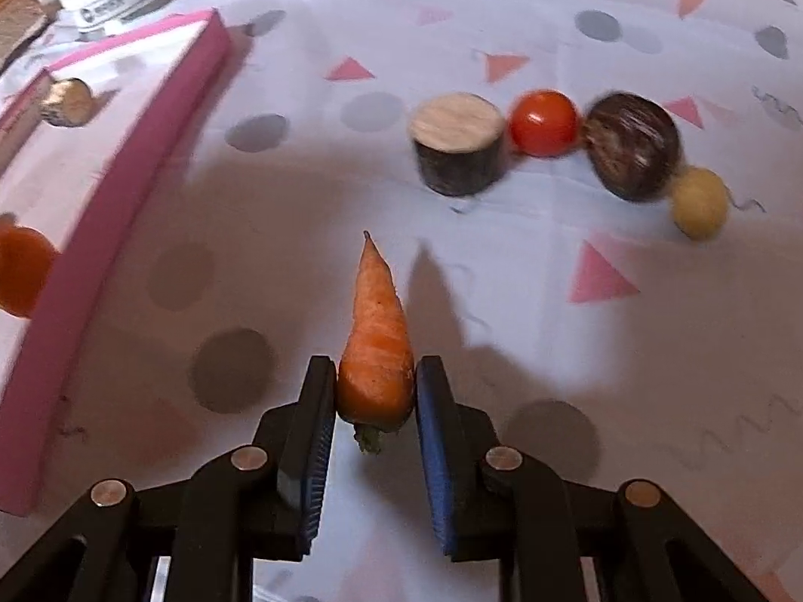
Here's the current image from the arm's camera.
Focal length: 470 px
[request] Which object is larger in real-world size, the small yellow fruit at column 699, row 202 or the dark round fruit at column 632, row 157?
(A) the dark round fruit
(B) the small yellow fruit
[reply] A
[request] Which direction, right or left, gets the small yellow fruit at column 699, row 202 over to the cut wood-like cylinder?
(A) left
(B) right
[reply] A
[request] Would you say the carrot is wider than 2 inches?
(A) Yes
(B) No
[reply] B
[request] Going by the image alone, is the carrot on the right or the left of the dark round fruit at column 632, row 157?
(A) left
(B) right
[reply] A
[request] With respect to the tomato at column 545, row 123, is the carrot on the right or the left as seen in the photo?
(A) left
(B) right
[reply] A
